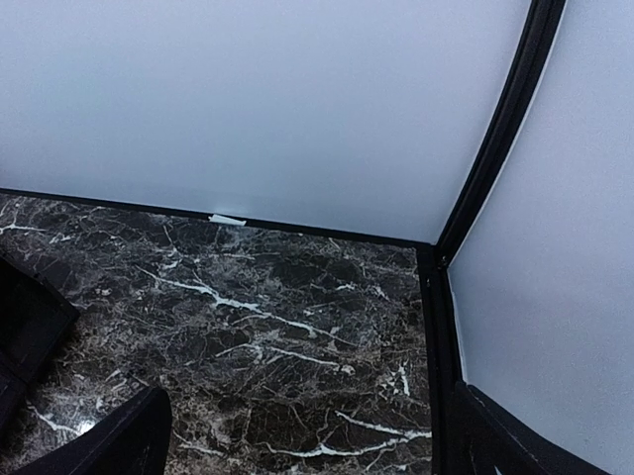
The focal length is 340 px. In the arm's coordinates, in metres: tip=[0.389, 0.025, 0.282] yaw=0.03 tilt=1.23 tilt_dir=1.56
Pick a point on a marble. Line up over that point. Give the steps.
Marble: pixel (280, 338)
Spot straight below the gripper: below the picture
Gap right in the picture ≈ -0.008 m
Gap up in the picture ≈ 0.170 m
Picture right, in the arm's axes = (cos(yaw), sin(yaw)) = (cos(0.03), sin(0.03)) = (1.000, 0.030)
Picture up, in the arm's axes = (-sin(yaw), cos(yaw)) = (-0.030, 1.000)
Move = gap right × picture right + gap up × picture up = -0.008 × (1.000, 0.030) + 0.170 × (-0.030, 1.000) = (-0.013, 0.170) m
Target = tip + move = (0.389, 0.025) + (-0.013, 0.170) = (0.376, 0.195) m
Distance to move = √((-0.013)² + 0.170²) = 0.170 m
Already lined up (within 0.02 m)? 0.170 ≥ 0.02, so no
